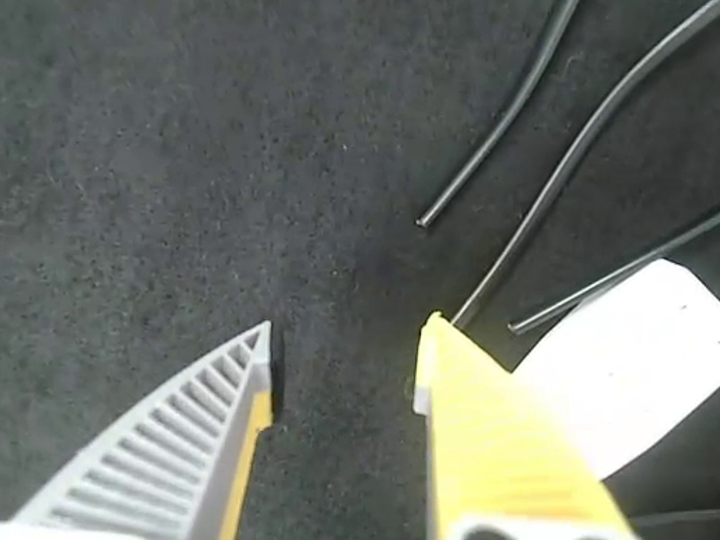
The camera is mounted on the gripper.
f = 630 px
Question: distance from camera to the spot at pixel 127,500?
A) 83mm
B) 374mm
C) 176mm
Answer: A

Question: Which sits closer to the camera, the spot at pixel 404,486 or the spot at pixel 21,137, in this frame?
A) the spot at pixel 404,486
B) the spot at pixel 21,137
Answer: B

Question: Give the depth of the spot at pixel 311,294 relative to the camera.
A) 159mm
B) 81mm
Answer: A

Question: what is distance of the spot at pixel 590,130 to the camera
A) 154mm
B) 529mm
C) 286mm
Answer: A

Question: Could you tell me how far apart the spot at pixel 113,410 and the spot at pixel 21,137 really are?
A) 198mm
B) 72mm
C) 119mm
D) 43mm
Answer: B

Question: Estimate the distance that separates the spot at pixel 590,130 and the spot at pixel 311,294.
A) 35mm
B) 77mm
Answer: B

